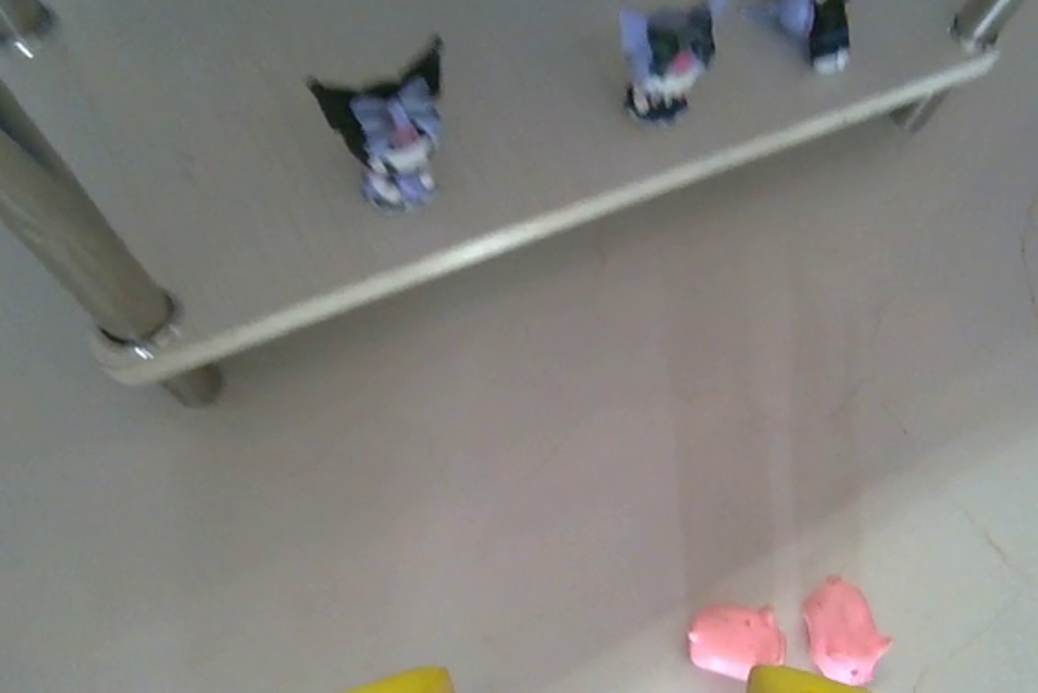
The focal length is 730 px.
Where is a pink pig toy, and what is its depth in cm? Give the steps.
Pixel: (732, 638)
Edge pixels: (689, 641), (785, 645)
Size in the image = sqrt((785 - 689)^2 + (645 - 641)^2) = 96 px
Actual size: about 4.3 cm
Distance = focal length * actual size / size in the image = 730 * 4.3 / 96 = 32.7 cm
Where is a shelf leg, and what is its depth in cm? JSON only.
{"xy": [978, 26], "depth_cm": 40.1}
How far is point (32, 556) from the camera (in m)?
0.303
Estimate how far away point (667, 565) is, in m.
0.345
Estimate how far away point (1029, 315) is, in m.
0.433
